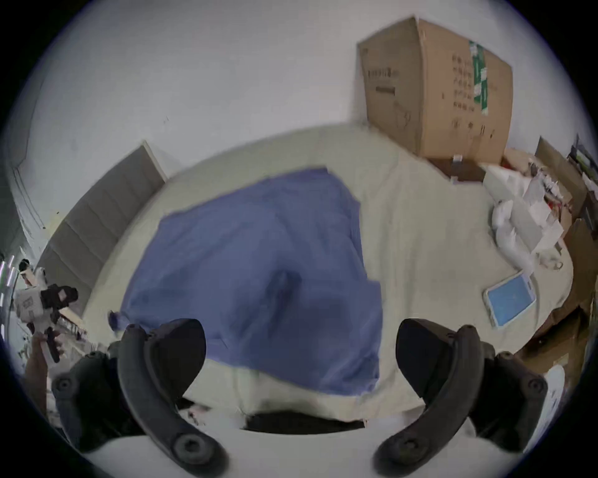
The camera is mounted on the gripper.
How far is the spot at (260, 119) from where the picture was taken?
approximately 90.3 centimeters

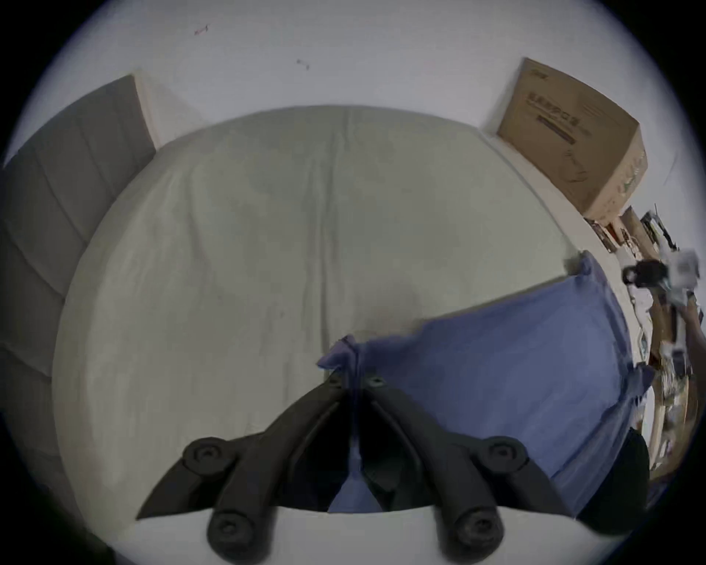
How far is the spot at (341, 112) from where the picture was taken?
approximately 52.4 centimeters

